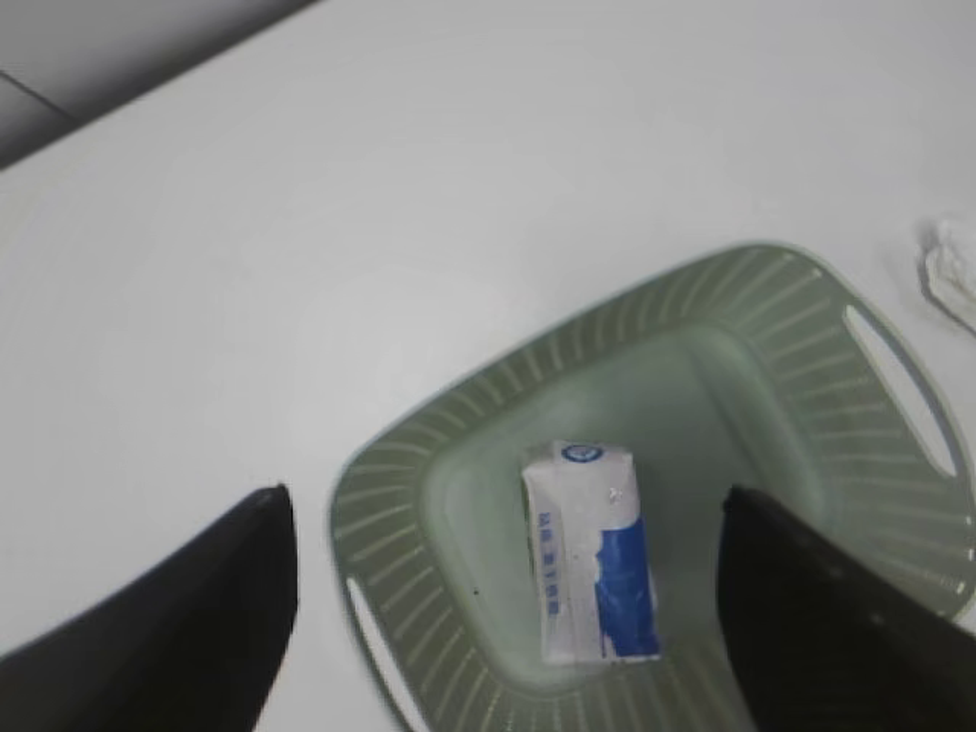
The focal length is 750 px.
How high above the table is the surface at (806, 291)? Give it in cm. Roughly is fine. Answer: It's 8 cm up.
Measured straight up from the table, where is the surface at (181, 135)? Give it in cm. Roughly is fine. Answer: Its height is 0 cm.
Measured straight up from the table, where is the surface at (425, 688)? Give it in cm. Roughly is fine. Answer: It's 7 cm up.
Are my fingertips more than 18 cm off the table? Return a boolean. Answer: True
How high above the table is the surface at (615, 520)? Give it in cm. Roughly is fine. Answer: It's 12 cm up.
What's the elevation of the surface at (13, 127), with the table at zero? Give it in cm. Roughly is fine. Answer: Its height is 0 cm.
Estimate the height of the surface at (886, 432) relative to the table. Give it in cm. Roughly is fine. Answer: Its height is 7 cm.
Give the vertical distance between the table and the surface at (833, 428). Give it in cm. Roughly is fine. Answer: Its height is 3 cm.
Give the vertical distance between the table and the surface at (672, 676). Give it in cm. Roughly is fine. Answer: Its height is 2 cm.
